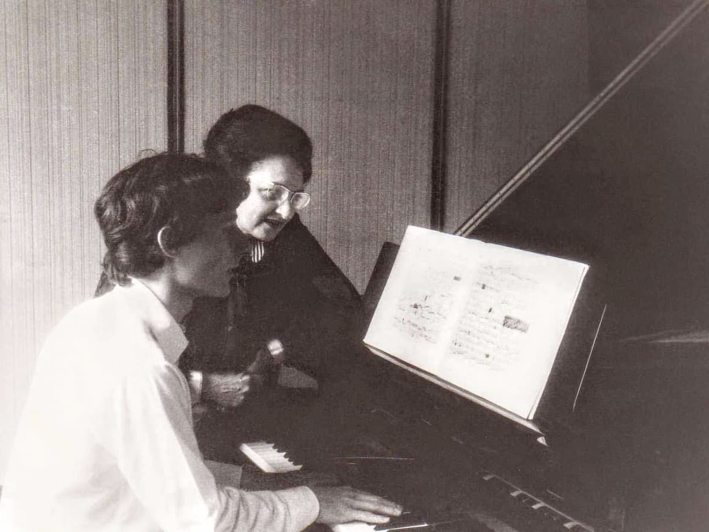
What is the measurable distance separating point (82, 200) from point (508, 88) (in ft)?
5.03

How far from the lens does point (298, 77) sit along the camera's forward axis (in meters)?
2.06

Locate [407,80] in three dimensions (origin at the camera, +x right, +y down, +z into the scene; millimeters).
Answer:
(185, -653, 2227)

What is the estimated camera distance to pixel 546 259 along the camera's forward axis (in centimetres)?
101

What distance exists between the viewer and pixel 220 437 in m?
1.33

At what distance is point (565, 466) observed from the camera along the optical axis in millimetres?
911

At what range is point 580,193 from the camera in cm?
170

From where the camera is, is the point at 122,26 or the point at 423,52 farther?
the point at 423,52

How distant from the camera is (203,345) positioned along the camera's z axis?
1.65 metres

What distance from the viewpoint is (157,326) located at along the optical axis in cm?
101

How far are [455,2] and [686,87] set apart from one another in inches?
38.3

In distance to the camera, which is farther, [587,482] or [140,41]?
[140,41]

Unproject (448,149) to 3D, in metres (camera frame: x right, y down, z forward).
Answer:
(0.34, -0.43, 2.32)

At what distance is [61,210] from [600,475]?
1.64 m

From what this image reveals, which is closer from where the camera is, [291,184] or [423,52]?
[291,184]

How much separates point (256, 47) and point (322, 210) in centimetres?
56

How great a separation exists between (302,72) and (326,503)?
4.88 feet

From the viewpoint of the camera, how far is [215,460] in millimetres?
1284

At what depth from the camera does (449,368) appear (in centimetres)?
111

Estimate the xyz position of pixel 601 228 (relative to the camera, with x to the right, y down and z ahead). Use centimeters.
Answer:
(64, -10, 164)

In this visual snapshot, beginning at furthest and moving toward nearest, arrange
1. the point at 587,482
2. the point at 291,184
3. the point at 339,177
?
the point at 339,177, the point at 291,184, the point at 587,482

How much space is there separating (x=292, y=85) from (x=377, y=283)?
0.94 m

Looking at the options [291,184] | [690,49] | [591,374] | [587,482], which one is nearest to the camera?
[587,482]
